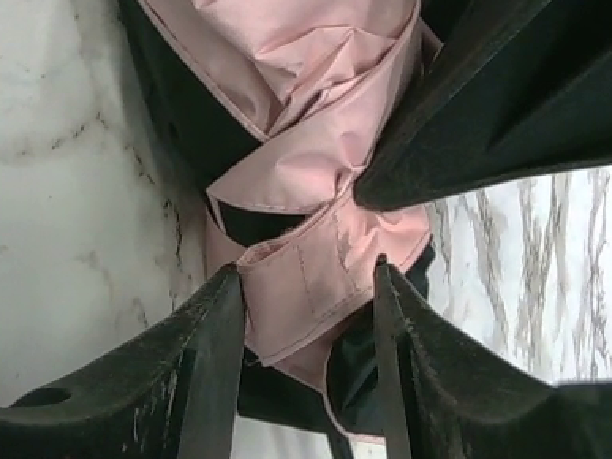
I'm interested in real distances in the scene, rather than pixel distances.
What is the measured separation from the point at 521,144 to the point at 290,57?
0.205 feet

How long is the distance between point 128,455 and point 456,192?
0.379 ft

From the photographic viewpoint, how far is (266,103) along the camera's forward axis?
0.14 m

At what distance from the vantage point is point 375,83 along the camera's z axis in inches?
5.66

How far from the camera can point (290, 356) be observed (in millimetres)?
159

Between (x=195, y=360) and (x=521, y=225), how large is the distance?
0.30 m

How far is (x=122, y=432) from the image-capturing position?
0.216 ft

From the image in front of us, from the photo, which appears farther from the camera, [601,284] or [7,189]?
[601,284]

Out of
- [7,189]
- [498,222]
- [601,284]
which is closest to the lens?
[7,189]

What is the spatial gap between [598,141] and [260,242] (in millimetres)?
88

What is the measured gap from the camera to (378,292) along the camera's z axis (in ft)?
0.46

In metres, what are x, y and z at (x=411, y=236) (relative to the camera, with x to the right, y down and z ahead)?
(0.029, 0.002, 0.172)

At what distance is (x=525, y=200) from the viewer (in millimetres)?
359

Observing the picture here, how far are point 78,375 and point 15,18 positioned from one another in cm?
8.8

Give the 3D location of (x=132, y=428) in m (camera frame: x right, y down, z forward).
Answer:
(-0.019, 0.021, 0.069)

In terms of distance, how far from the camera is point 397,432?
3.97 inches

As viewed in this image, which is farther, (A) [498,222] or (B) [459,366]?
(A) [498,222]

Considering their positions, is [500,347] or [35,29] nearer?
[35,29]

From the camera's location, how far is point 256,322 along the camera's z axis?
150 mm

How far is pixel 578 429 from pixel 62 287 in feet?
0.44

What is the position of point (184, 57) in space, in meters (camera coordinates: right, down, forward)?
(-0.028, -0.039, 0.141)

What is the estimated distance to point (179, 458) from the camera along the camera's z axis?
0.09 metres

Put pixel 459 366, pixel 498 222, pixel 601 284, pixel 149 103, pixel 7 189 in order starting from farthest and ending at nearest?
pixel 601 284 > pixel 498 222 > pixel 149 103 > pixel 7 189 > pixel 459 366
